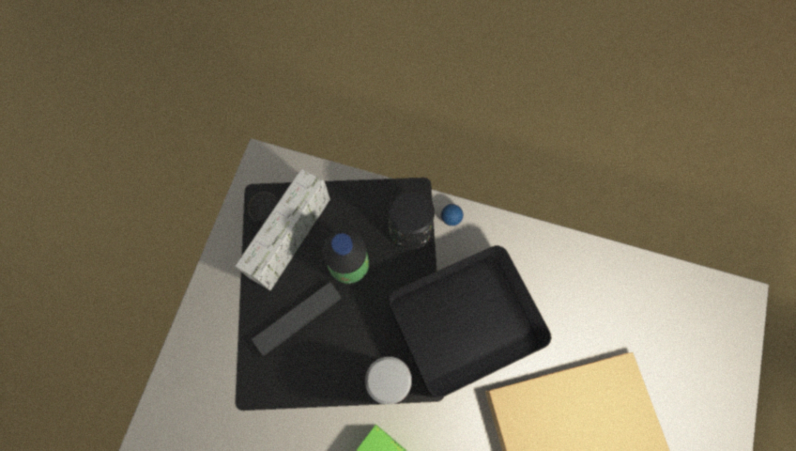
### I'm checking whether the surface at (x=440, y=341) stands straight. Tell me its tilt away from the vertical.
90°

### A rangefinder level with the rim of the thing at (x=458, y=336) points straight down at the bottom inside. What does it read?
69 mm

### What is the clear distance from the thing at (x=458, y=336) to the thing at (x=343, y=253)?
63 mm

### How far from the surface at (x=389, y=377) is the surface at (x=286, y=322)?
223 mm

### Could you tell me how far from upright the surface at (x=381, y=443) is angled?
90°

